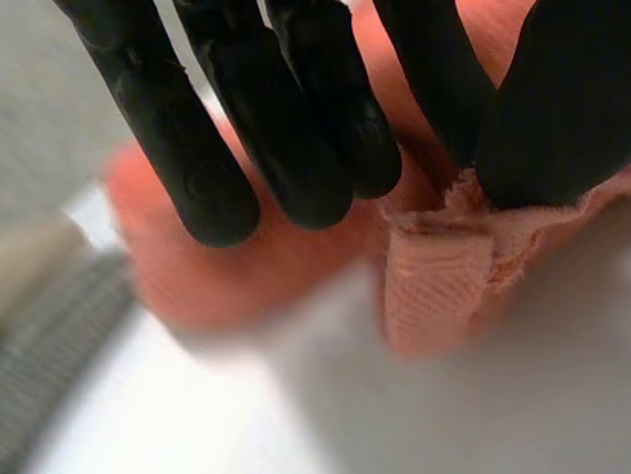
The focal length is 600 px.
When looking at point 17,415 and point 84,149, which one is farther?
point 84,149

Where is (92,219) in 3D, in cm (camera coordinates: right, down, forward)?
(-17.7, -1.4, 50.2)

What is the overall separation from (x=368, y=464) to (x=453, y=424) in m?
0.023

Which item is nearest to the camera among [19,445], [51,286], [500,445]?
[500,445]

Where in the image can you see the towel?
[448, 279]

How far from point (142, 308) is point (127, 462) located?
0.304 ft

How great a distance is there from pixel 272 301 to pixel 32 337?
0.160 metres

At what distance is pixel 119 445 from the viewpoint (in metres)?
0.210

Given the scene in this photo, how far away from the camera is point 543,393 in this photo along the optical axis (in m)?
0.127

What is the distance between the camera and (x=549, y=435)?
0.393ft

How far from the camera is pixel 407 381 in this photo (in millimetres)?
152

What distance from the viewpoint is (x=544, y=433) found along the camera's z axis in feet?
0.395

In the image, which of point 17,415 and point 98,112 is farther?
point 98,112

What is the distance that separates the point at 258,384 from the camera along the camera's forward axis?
188 mm

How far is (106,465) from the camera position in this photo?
8.11 inches

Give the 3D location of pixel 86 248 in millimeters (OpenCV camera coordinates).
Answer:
(-128, 6, 352)

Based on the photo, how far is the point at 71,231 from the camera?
0.350 metres

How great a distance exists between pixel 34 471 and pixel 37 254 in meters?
0.140
